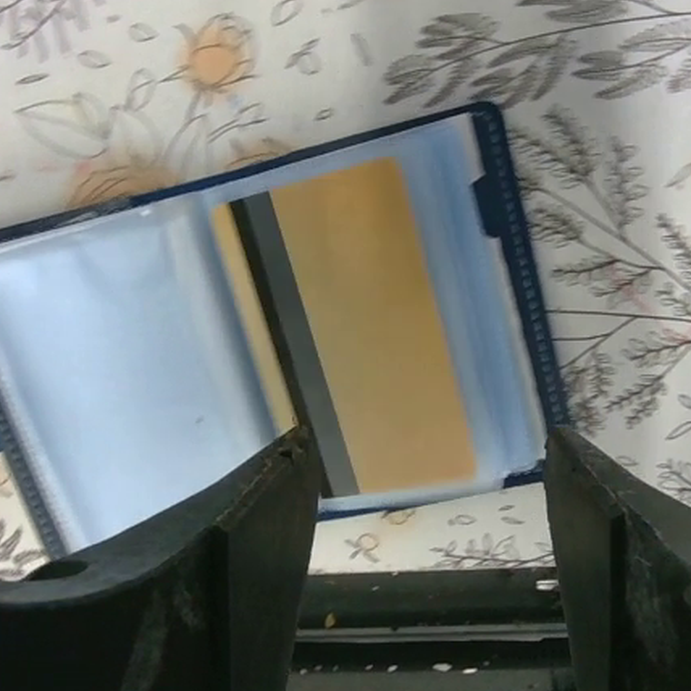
How long is the tan-gold credit card near (330, 281) from one end to the other in cm? Tell me briefly. The longest visible dimension of the tan-gold credit card near (330, 281) is 8.6 cm.
What would you say the width of the tan-gold credit card near (330, 281) is in cm? Tell me briefly. The true width of the tan-gold credit card near (330, 281) is 5.2 cm.
